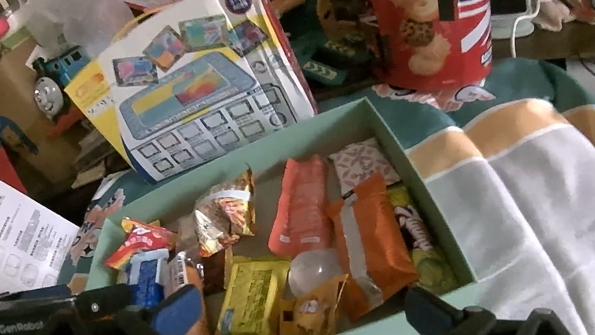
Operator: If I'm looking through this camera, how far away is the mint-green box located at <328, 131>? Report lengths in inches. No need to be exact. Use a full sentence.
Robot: From where the picture was taken, the mint-green box located at <328, 131> is about 14 in away.
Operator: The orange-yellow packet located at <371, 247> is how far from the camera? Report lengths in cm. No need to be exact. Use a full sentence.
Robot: The distance between the lens and the orange-yellow packet located at <371, 247> is 24 cm.
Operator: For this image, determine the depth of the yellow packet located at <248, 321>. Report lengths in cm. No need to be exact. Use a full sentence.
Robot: The yellow packet located at <248, 321> appears at a camera distance of 26 cm.
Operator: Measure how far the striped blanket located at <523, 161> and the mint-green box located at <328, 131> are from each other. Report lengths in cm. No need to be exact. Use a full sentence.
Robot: Going straight from the striped blanket located at <523, 161> to the mint-green box located at <328, 131> covers 22 cm.
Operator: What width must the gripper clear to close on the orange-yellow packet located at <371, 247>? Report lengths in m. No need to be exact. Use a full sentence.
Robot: Edge to edge, the orange-yellow packet located at <371, 247> spans 0.05 m.
